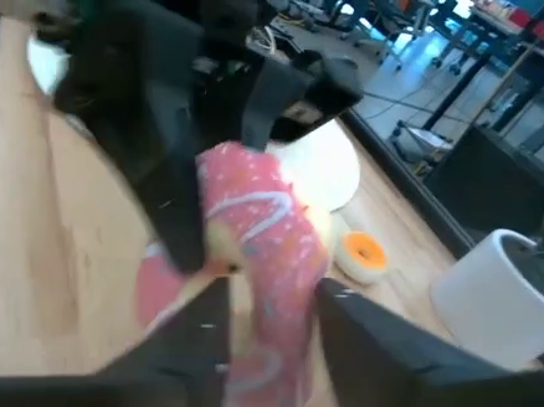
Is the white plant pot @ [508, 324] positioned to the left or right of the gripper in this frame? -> right
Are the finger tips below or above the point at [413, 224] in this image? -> Below
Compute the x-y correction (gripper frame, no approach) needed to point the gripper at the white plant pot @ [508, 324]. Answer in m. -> 0.190 right; 0.119 down
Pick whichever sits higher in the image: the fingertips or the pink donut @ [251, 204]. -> The pink donut @ [251, 204]
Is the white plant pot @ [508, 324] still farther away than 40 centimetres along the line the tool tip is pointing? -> No
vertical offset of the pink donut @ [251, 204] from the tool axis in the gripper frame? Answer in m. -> 0.022 up
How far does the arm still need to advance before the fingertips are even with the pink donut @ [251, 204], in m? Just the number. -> 0.013
